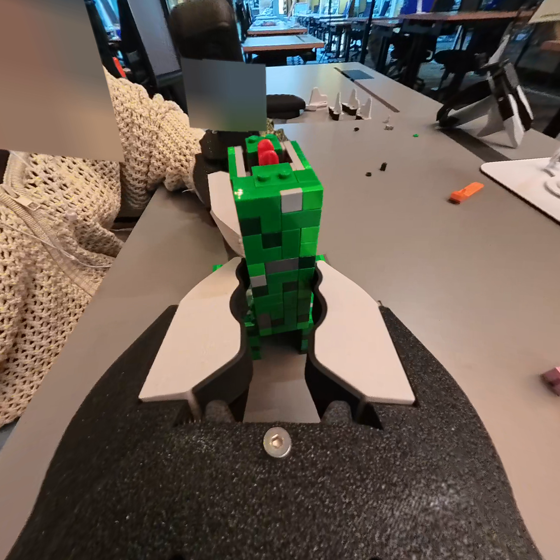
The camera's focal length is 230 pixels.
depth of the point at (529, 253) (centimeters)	26.1
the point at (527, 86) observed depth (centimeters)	349.3
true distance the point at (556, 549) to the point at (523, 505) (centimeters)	1.7
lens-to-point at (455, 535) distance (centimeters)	3.8
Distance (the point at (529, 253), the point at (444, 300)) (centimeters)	13.5
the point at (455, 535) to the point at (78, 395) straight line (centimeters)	23.3
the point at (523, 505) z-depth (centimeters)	13.1
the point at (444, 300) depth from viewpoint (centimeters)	22.4
